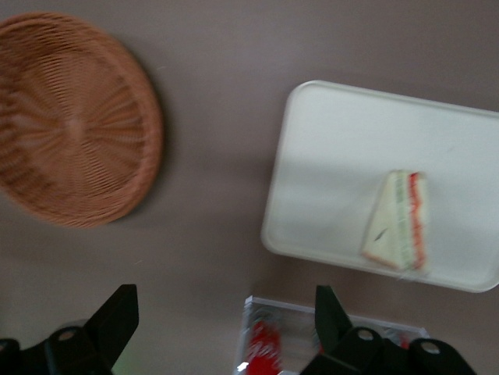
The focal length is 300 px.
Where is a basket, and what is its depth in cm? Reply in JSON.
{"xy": [82, 126], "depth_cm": 46.1}
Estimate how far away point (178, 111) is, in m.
0.451
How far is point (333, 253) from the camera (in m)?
0.490
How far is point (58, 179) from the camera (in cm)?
48.8
